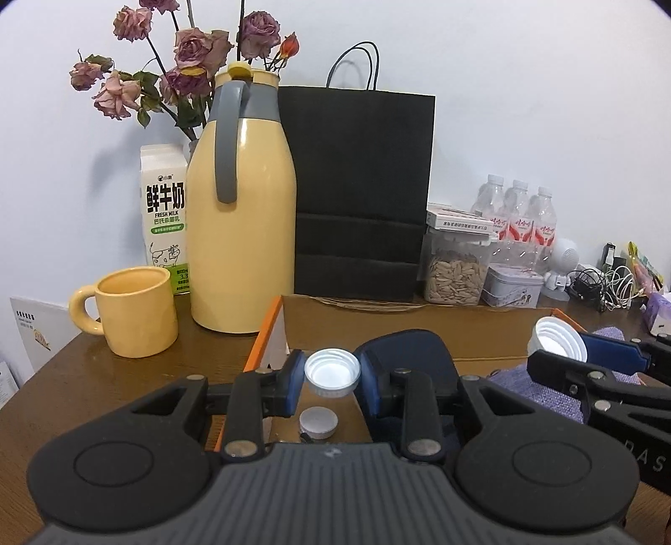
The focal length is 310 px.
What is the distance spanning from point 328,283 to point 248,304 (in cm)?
16.7

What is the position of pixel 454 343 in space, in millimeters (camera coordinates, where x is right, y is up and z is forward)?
(134, -71, 323)

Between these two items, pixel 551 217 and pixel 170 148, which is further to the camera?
pixel 551 217

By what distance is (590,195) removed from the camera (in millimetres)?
535

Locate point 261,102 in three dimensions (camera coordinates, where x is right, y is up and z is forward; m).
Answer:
(-0.081, 0.199, 0.304)

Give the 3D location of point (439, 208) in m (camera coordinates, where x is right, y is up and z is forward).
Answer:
(0.177, 0.121, 0.496)

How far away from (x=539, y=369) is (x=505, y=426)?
100 millimetres

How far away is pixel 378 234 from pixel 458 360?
0.724 ft

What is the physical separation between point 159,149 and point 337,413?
42.6 cm

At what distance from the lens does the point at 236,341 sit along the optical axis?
0.34 m

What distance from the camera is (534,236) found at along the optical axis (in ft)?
1.71

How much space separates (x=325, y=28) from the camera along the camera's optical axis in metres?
0.44

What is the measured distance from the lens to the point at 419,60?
0.46 m

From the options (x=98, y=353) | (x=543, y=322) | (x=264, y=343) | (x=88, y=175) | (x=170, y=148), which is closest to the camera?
(x=543, y=322)

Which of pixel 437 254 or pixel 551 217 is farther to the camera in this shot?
pixel 551 217

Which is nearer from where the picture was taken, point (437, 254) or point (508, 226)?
point (437, 254)

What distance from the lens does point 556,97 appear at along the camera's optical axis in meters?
0.47

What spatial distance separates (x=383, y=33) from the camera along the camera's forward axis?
1.457ft

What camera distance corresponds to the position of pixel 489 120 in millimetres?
498

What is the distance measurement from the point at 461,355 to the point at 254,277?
250 mm

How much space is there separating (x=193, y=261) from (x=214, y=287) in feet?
0.14

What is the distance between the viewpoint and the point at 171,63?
451mm

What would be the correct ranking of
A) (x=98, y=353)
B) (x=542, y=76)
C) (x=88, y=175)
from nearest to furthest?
(x=98, y=353), (x=542, y=76), (x=88, y=175)
